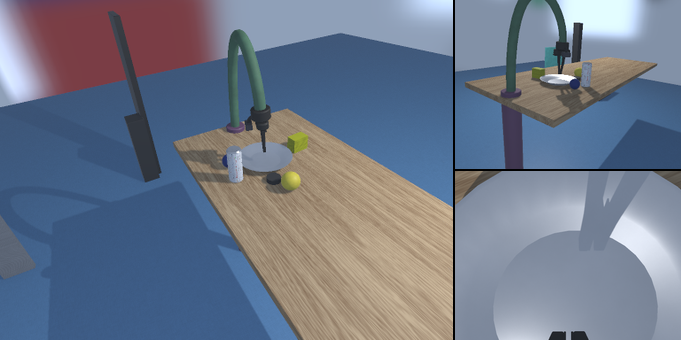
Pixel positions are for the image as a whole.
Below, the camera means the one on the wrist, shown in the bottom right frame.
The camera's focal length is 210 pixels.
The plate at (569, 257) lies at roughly 0.153 metres from the camera.
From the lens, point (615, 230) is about 0.150 metres away.
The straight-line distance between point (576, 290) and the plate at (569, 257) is 0.026 metres.
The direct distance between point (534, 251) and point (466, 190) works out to 0.067 metres.
